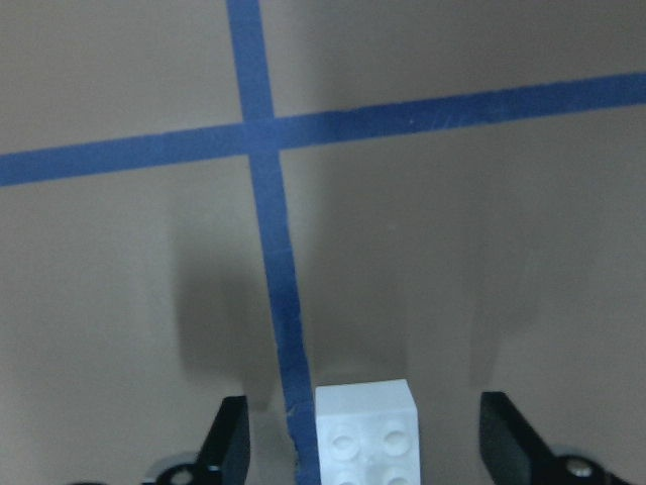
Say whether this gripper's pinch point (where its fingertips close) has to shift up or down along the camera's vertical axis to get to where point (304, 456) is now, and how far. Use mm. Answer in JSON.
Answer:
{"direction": "down", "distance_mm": 20}

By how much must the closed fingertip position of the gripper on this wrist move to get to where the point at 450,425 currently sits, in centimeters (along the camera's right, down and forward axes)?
(3.3, 0.8, 0.9)

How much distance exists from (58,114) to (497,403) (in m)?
0.16

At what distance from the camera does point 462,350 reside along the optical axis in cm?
16.4

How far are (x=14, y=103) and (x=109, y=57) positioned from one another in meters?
0.03

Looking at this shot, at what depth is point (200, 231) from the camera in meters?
0.15

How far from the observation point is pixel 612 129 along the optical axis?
151 millimetres

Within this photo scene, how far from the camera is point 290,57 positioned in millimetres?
146

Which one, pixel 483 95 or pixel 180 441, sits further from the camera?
pixel 180 441

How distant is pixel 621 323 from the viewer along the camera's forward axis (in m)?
0.16

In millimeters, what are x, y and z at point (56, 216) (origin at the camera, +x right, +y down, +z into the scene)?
(-89, -9, 154)

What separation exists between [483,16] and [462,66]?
0.052 ft

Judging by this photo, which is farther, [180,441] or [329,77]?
[180,441]

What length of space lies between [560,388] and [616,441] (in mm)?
31

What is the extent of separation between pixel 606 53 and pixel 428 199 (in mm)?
71

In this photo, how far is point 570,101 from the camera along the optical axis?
0.488 feet

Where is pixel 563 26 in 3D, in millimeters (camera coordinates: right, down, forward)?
(74, -68, 145)

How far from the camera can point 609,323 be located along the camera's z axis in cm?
16.3

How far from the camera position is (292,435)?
169mm

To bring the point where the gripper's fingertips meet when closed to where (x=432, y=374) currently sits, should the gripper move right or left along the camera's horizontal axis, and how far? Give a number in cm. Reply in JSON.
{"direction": "right", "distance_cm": 2.5}

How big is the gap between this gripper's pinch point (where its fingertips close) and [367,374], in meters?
0.01

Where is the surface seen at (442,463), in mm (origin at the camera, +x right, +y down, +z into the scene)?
(43, 80, 172)

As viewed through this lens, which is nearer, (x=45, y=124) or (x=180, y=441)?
(x=45, y=124)

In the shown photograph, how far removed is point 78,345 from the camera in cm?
16.2
